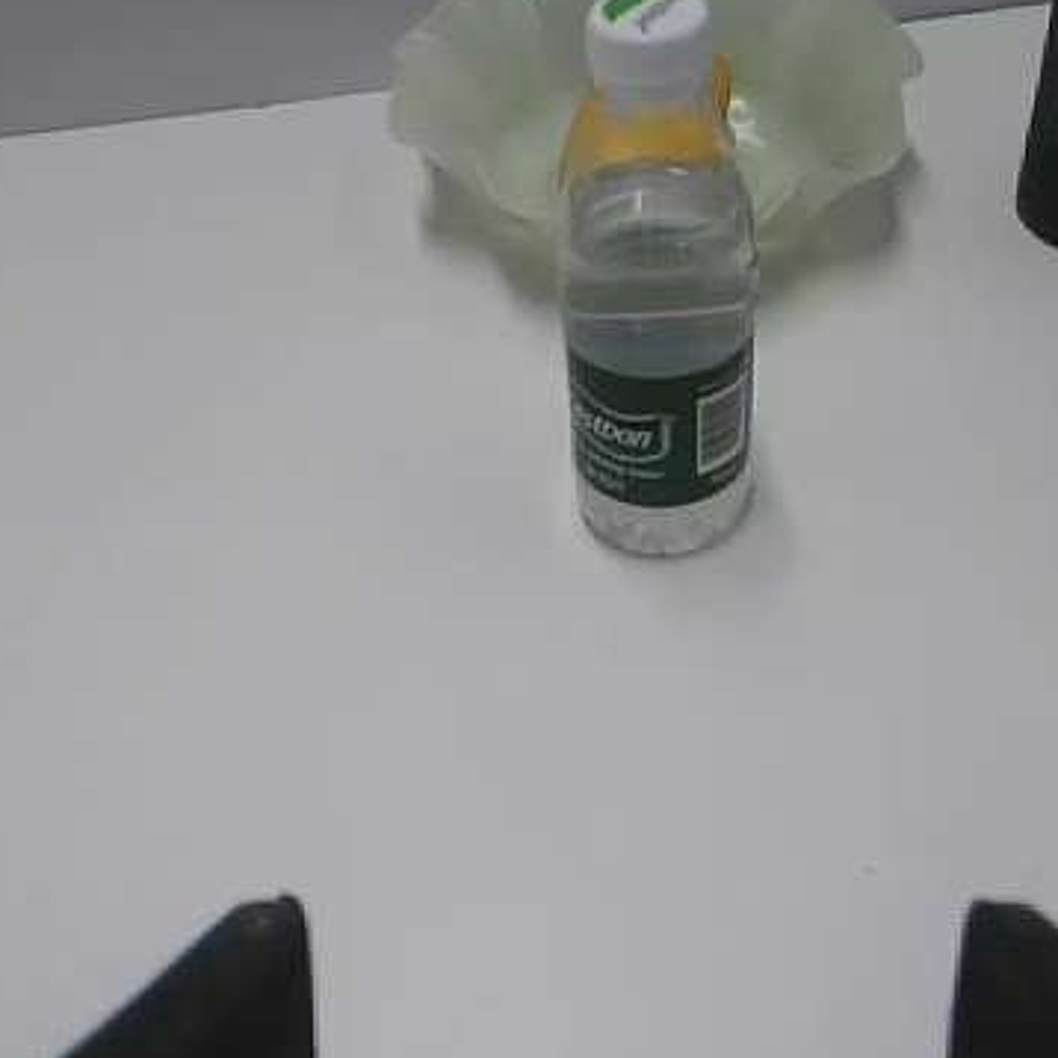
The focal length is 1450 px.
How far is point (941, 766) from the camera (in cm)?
42.1
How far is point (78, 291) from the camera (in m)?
0.591
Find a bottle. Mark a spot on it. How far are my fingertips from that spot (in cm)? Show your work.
Where the fingertips would meet: at (621, 1002), depth: about 12.0 cm
Bottle: at (657, 231), depth: about 39.4 cm
Forward = object depth - fingertip depth = 39.4 - 12.0 = 27.4 cm
Right of the fingertips: about 1.5 cm
Down from the fingertips: about -13.7 cm
Distance = sqrt(forward^2 + right^2 + down^2) = sqrt(27.4^2 + 1.5^2 + (-13.7)^2) = 30.7 cm
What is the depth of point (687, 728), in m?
0.434
